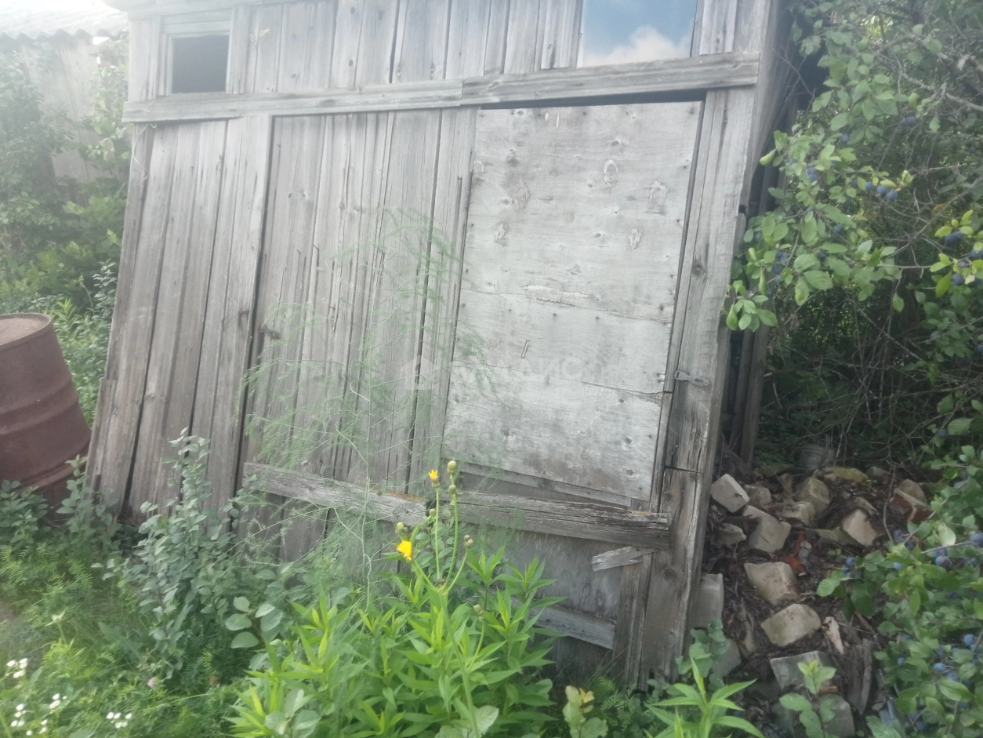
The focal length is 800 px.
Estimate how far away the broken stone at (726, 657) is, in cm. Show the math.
Opposite edges: (735, 642), (716, 676)
Actual size ≈ 10.6 cm
Apparent size = sqrt((735 - 716)^2 + (676 - 642)^2) = 39 px
Depth = focal length * actual size / apparent size = 800 * 10.6 / 39 = 217.4 cm
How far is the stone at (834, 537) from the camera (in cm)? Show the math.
Opposite edges: (813, 529), (856, 545)
Actual size ≈ 15.3 cm
Apparent size = sqrt((856 - 813)^2 + (545 - 529)^2) = 46 px
Depth = focal length * actual size / apparent size = 800 * 15.3 / 46 = 266.1 cm
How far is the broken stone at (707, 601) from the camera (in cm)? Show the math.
Opposite edges: (712, 573), (705, 628)
Actual size ≈ 17.6 cm
Apparent size = sqrt((712 - 705)^2 + (628 - 573)^2) = 55 px
Depth = focal length * actual size / apparent size = 800 * 17.6 / 55 = 256.0 cm
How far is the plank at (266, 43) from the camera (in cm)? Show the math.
Opposite edges: (267, 5), (260, 92)
Actual size ≈ 29.6 cm
Apparent size = sqrt((267 - 260)^2 + (92 - 5)^2) = 87 px
Depth = focal length * actual size / apparent size = 800 * 29.6 / 87 = 272.2 cm
